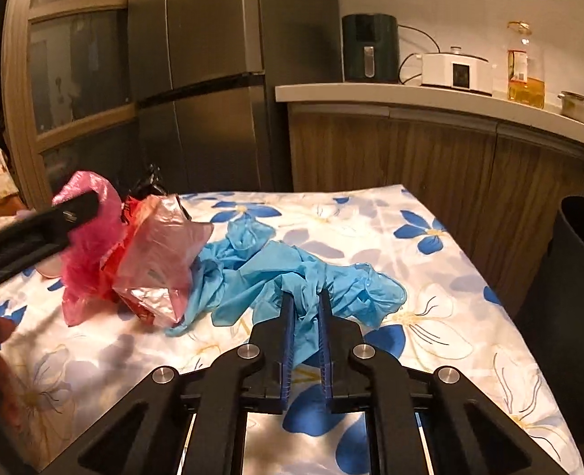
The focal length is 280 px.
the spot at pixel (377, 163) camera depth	0.73 m
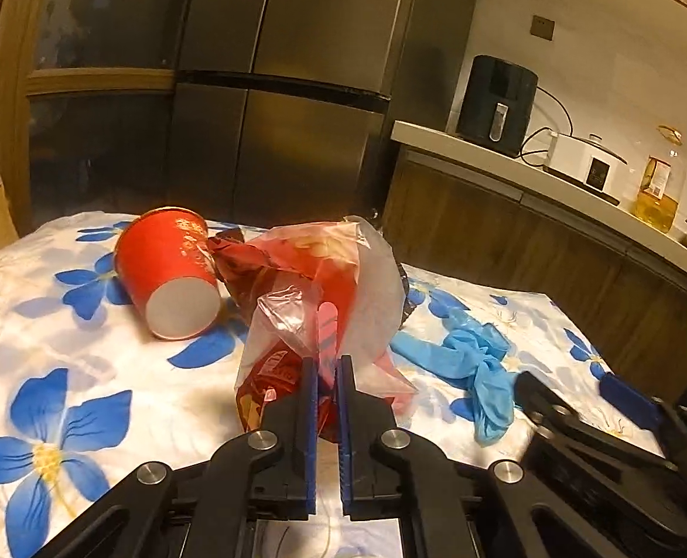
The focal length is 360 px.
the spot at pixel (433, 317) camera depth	0.34 m
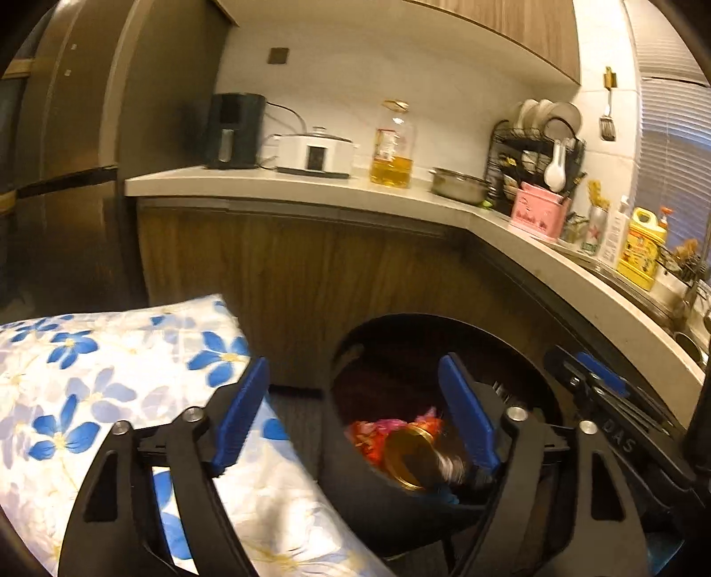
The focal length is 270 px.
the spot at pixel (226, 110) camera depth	0.76 m
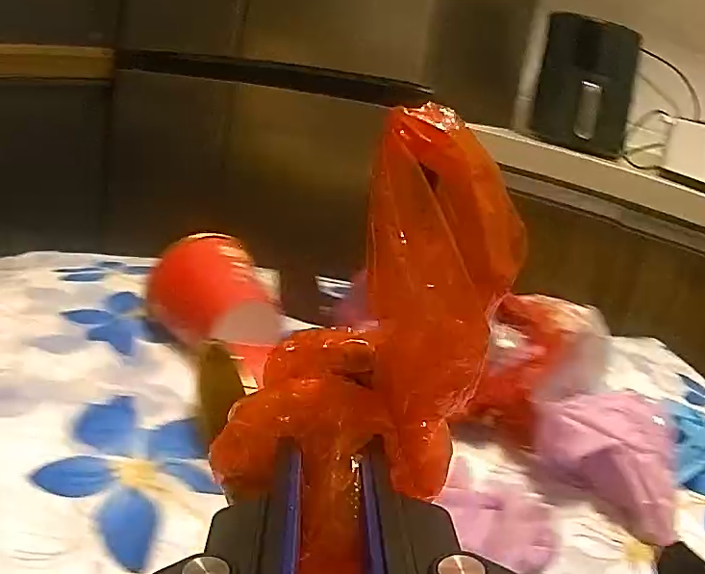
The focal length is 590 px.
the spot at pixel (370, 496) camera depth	0.10 m
